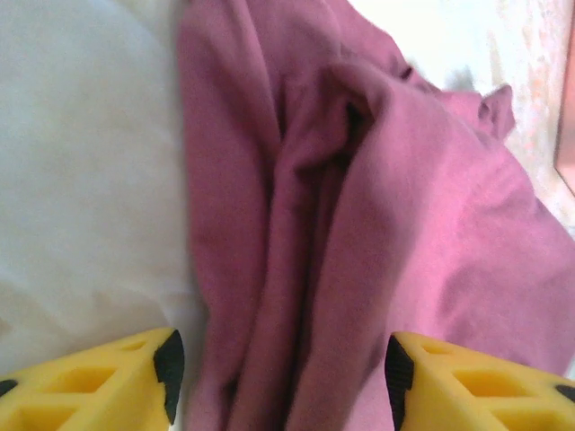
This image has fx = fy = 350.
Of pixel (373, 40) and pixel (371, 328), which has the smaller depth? Pretty sure it's pixel (371, 328).
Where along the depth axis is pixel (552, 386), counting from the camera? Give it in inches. Approximately 2.5 inches.
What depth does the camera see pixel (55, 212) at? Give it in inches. Pixel (55, 212) sits about 3.1 inches away.
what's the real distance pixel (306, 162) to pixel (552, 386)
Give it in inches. Somewhere around 2.9 inches.
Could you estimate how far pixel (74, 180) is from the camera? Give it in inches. Somewhere near 3.1 inches.
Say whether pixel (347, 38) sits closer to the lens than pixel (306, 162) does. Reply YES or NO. NO
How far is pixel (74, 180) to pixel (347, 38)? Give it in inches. Around 4.4 inches.
